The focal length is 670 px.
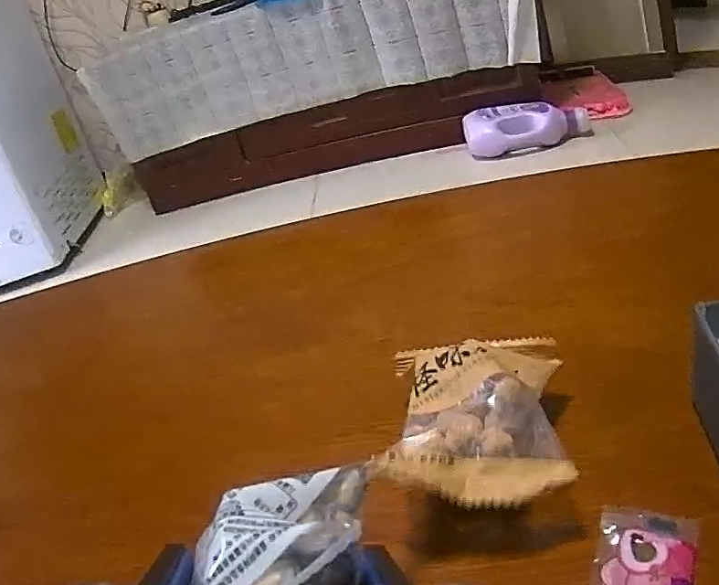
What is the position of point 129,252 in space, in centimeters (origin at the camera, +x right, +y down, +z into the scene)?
(-61.3, -11.7, 174.9)

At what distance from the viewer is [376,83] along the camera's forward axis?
5.594 feet

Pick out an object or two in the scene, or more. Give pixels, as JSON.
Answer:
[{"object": "clear printed nut bag", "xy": [272, 548]}]

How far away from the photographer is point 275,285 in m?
0.377

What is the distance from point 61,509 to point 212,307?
149 mm

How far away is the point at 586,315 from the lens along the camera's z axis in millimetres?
288

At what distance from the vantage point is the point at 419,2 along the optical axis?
1574 mm

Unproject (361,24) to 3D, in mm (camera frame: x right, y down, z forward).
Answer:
(22, -676, 1612)

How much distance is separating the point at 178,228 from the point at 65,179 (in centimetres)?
44.8

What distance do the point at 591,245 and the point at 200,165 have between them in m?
1.649

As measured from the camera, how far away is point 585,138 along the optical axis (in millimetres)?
1652

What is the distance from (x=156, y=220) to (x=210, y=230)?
0.291 meters

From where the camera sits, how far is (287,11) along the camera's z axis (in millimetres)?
1603

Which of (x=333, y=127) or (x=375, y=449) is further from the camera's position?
(x=333, y=127)

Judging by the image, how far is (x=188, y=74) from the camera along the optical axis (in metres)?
1.698

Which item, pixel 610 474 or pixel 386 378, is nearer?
pixel 610 474

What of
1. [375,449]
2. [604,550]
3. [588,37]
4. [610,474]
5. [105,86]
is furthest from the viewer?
[588,37]

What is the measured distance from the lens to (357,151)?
5.929 feet
